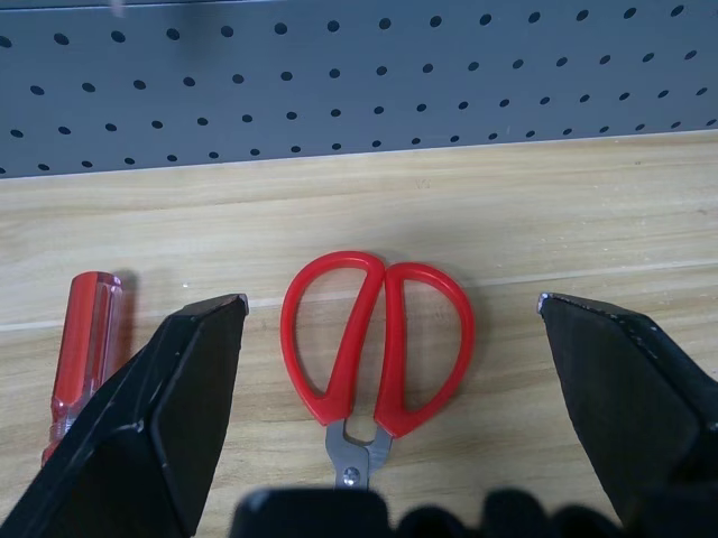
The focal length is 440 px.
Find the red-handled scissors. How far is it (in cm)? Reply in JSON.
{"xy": [355, 460], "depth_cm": 17.5}
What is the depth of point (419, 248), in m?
0.233
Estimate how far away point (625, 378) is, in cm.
7.4
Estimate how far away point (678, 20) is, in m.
0.209
